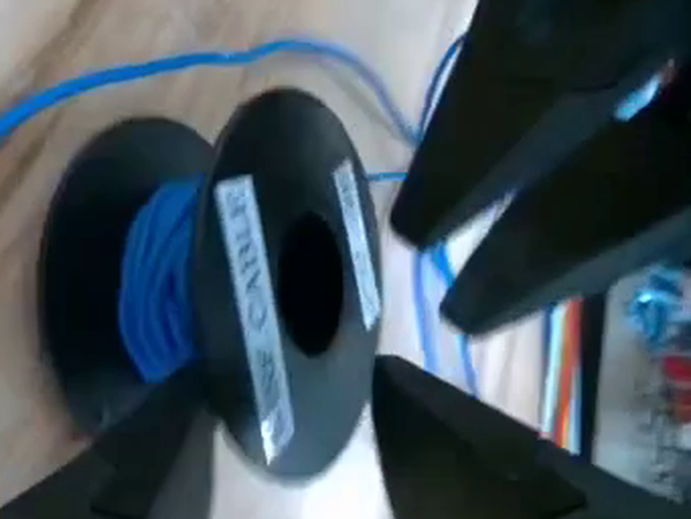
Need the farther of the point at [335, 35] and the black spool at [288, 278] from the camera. the point at [335, 35]
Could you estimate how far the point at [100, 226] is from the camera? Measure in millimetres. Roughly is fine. 111 millimetres
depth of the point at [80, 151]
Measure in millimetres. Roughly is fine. 110 millimetres
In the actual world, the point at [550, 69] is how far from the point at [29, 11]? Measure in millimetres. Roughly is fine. 93 millimetres
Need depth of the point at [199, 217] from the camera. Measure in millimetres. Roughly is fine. 88 millimetres
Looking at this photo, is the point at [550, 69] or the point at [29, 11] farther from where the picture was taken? the point at [550, 69]
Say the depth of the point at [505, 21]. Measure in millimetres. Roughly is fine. 139 millimetres
